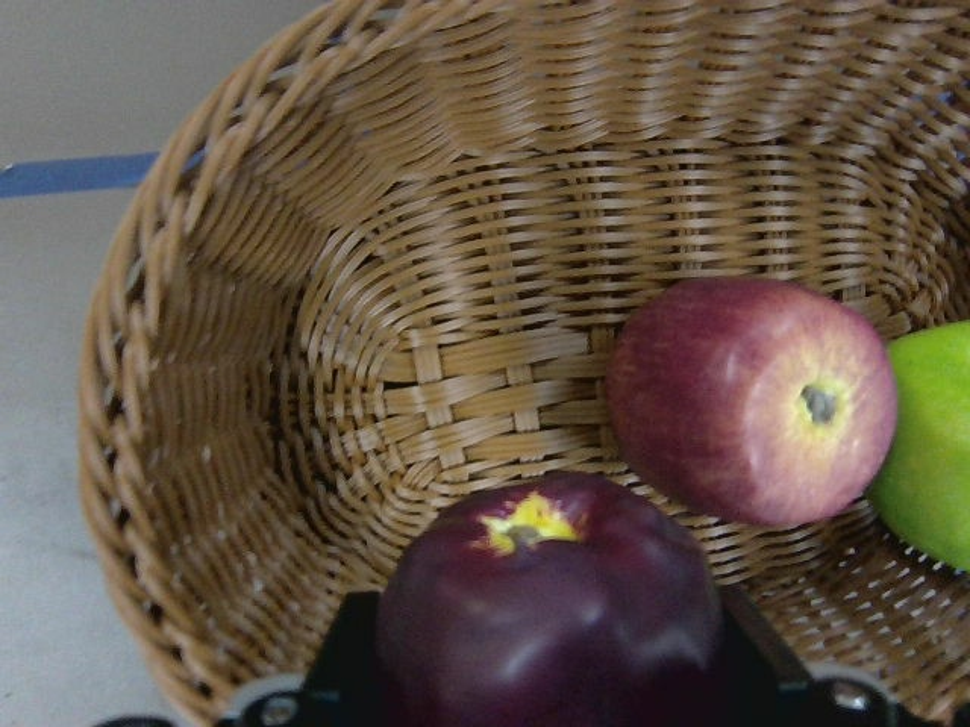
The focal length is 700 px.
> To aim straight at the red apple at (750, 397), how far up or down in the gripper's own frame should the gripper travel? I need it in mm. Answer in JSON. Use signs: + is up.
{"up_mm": 46}
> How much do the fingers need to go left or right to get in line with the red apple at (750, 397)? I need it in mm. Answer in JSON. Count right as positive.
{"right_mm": 56}
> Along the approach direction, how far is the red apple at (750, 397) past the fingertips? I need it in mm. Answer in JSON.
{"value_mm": 28}
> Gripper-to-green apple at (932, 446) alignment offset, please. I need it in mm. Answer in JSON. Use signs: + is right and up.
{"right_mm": 123, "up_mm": 26}
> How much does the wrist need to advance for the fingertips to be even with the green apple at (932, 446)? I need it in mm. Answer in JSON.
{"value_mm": 57}
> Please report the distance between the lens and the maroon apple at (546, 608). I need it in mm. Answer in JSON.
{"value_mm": 126}
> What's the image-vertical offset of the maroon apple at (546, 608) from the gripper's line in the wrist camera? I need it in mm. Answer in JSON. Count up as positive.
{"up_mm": 18}
